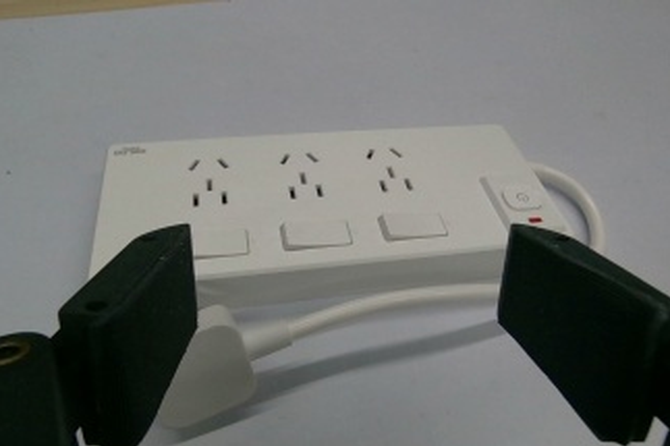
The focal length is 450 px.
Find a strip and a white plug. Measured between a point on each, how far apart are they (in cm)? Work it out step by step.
Strip: at (316, 202), depth: about 20.8 cm
White plug: at (210, 374), depth: about 15.5 cm
Gap in the image plane: about 7.4 cm
Depth gap = 20.8 - 15.5 = 5.3 cm
Distance = sqrt(gap in the image plane^2 + depth gap^2) = sqrt(7.4^2 + 5.3^2) = 9.1 cm
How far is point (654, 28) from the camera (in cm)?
39.6
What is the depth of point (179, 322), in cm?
9.1
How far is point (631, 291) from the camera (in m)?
0.075
